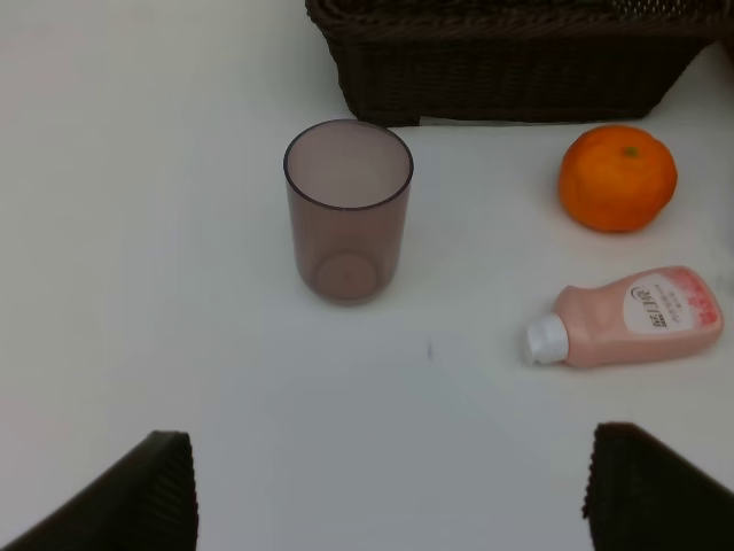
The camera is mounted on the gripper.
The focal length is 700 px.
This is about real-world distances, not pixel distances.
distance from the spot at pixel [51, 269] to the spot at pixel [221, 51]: 9.5 in
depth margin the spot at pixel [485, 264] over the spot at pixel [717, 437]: 2.8 in
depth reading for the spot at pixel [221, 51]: 23.2 in
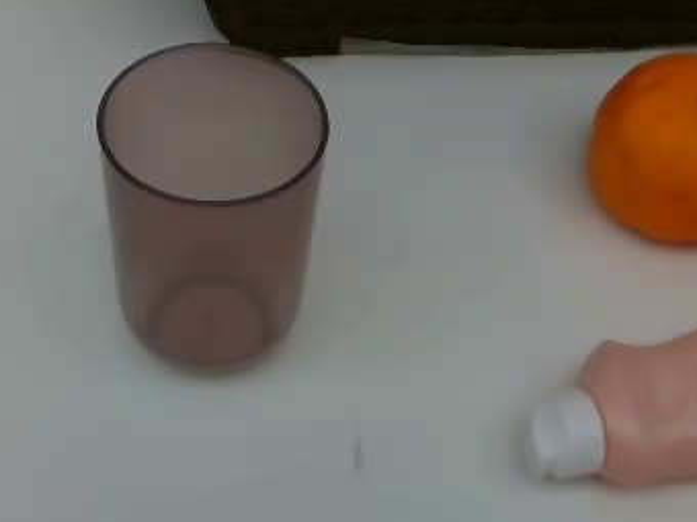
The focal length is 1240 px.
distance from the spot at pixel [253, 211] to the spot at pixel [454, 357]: 4.8 in
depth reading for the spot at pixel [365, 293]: 18.5 in
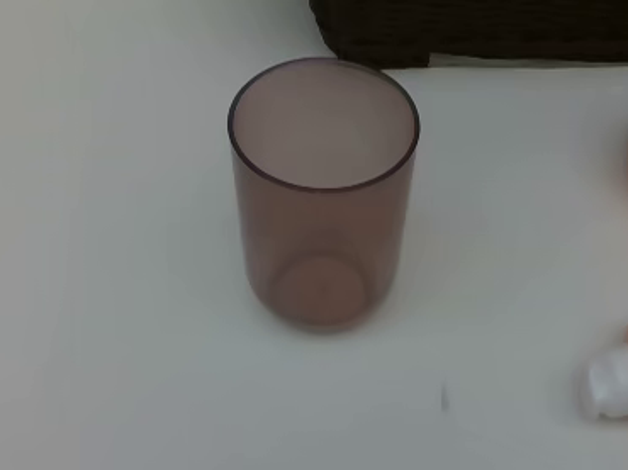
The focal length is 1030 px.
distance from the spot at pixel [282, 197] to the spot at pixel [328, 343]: 3.8 in
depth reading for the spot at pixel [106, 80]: 21.2 in
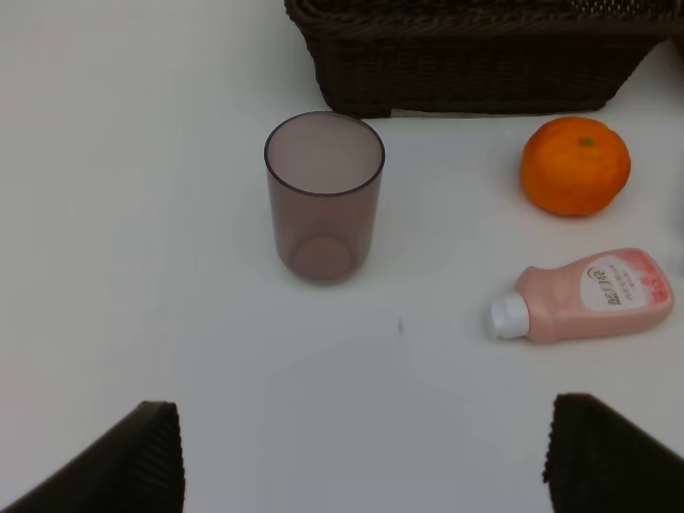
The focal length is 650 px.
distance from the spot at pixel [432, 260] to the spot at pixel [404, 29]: 6.3 in
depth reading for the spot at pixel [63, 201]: 19.0 in
